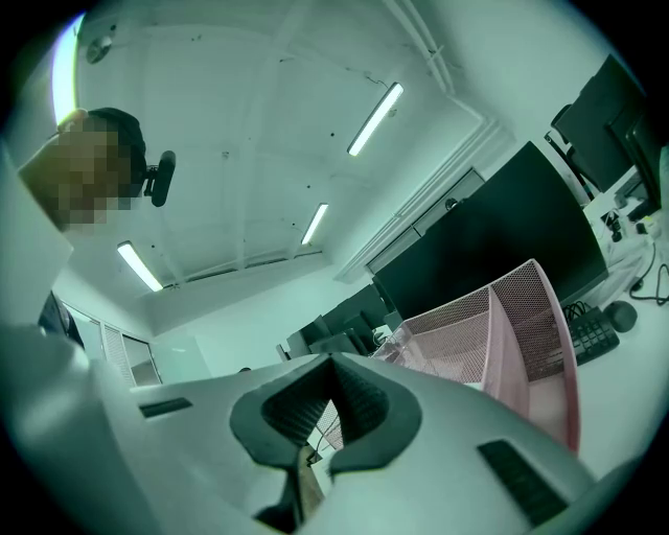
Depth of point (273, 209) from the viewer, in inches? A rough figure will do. Maybe 108 in.
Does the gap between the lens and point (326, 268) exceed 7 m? no
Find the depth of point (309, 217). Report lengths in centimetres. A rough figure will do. Point (309, 217) sits about 347 cm away.
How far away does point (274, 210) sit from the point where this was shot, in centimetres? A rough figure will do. 279 cm from the camera.
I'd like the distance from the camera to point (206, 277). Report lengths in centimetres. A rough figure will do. 296 cm.
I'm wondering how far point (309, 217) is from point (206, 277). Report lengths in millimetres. About 2721 mm.
